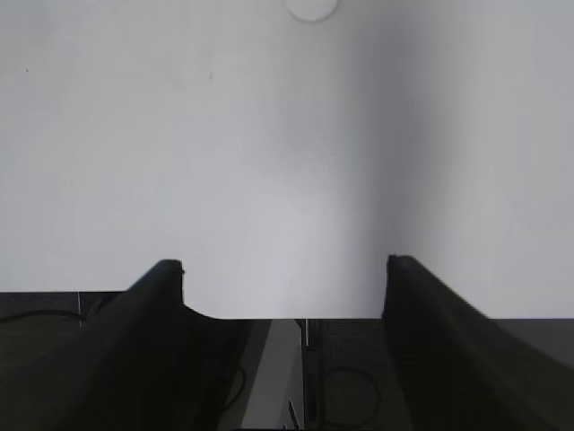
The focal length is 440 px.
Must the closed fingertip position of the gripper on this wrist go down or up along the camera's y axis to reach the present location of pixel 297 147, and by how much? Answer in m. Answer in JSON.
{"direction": "up", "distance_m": 0.062}

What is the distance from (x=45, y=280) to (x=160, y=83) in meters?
0.183

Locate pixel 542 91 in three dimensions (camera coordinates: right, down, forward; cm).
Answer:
(16.2, -6.9, 28.5)

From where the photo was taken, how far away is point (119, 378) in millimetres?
79

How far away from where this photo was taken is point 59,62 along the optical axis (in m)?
0.319

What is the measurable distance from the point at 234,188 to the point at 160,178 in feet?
0.182

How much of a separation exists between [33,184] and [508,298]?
35.9 centimetres

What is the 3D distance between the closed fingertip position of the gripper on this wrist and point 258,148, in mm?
202

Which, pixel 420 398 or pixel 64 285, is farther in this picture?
pixel 64 285

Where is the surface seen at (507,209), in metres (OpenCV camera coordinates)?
(0.148, 0.007, 0.300)

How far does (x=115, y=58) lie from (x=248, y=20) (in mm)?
99

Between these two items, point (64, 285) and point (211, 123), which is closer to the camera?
point (211, 123)

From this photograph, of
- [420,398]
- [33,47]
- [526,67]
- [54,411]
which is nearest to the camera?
[54,411]

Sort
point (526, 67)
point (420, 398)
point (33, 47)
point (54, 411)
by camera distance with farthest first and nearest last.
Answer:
point (33, 47) > point (526, 67) > point (420, 398) > point (54, 411)

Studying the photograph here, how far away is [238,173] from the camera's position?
317 millimetres

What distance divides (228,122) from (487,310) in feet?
0.744

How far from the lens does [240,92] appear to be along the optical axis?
1.006ft

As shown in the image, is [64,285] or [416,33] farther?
[64,285]

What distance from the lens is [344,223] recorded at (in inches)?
12.39

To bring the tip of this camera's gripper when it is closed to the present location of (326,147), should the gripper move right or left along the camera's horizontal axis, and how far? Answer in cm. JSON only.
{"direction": "right", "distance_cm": 2.8}

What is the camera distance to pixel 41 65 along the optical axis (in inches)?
12.68

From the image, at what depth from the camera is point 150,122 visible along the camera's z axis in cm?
31.8

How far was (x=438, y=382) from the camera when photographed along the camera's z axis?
8.7 centimetres

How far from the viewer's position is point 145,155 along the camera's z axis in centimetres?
32.3

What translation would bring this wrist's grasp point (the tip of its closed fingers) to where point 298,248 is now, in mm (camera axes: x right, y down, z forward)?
(8, 10, 201)

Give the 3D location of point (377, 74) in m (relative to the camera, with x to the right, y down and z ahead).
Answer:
(0.059, -0.083, 0.294)

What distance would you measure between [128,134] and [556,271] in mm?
316
